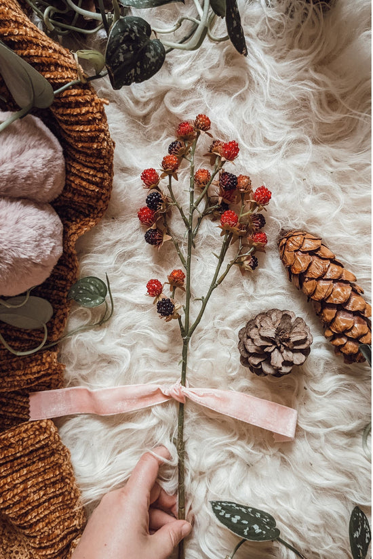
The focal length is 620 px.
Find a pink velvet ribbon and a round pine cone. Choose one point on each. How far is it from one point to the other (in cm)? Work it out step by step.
Pink velvet ribbon: pixel (160, 395), depth ≈ 51.0 cm
Round pine cone: pixel (274, 343), depth ≈ 47.3 cm
Gap in the image plane ≈ 10.0 cm
Depth gap = 51.0 − 47.3 = 3.7 cm
Distance = √(gap in the image plane² + depth gap²) = √(10.0² + 3.7²) = 10.7 cm
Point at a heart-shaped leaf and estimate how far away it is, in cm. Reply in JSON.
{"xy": [132, 52], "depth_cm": 43.5}
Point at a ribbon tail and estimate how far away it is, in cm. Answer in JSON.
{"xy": [94, 400], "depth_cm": 51.3}
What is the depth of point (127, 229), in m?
0.515
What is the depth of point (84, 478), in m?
0.514
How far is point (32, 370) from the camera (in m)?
0.509
